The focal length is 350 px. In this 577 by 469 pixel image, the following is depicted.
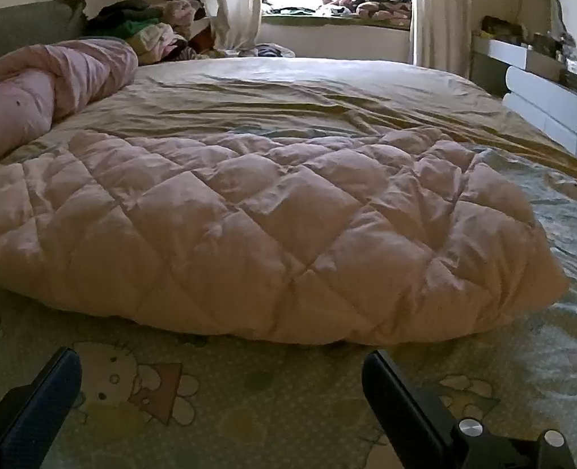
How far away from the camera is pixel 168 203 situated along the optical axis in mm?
287

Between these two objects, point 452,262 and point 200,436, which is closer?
point 200,436

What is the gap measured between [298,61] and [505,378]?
64.18 inches

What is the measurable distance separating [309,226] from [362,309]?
77 mm

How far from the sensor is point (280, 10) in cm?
261.9

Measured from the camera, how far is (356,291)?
9.64 inches

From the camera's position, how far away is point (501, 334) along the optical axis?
0.874 ft

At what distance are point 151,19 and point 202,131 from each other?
1719 mm

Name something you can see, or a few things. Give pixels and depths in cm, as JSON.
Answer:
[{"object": "pink quilted garment", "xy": [258, 229], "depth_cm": 27.2}, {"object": "cartoon sheet", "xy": [225, 452], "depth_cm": 19.0}]

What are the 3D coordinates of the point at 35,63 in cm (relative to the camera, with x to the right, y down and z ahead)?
(-77.0, -57.7, 79.8)

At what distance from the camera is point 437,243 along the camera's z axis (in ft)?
0.860

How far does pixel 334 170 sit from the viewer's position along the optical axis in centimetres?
32.9

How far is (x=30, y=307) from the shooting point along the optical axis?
28.5cm

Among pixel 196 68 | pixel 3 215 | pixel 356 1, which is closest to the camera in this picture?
pixel 3 215

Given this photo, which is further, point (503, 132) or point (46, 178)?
point (503, 132)

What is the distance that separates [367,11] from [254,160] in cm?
280.6

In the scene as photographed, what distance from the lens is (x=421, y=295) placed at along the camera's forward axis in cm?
23.2

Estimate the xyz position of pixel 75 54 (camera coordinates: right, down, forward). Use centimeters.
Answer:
(-69.8, -64.6, 92.3)
